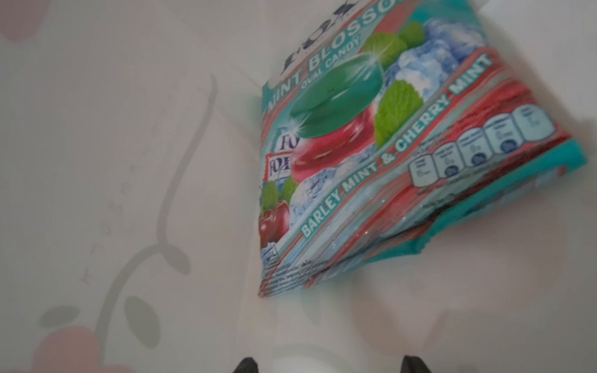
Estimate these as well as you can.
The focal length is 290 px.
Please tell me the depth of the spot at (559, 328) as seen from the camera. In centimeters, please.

10 cm

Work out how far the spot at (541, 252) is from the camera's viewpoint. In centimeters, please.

11 cm

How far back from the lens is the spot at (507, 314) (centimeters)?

11 cm

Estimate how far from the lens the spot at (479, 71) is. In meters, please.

0.10 m

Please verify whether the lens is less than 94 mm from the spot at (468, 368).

No

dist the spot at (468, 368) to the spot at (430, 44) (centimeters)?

13 cm

